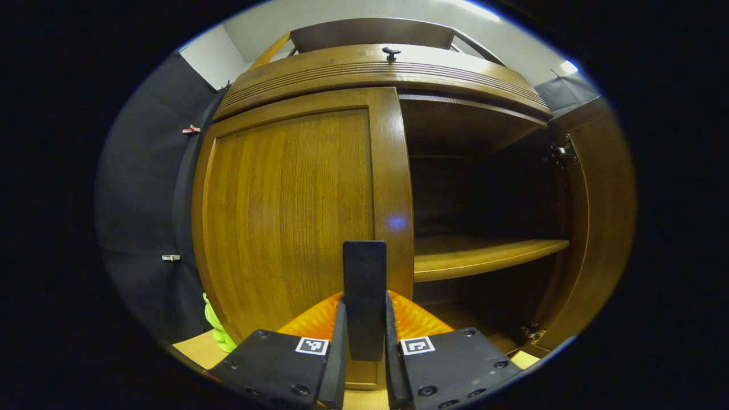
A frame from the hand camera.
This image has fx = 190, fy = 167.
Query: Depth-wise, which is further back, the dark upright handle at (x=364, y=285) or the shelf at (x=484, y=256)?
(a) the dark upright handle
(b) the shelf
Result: (b) the shelf
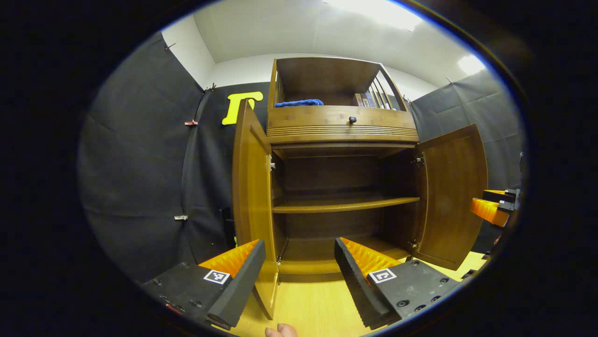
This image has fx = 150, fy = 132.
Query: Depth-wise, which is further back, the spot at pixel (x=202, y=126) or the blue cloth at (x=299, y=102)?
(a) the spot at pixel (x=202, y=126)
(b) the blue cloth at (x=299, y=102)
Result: (a) the spot at pixel (x=202, y=126)
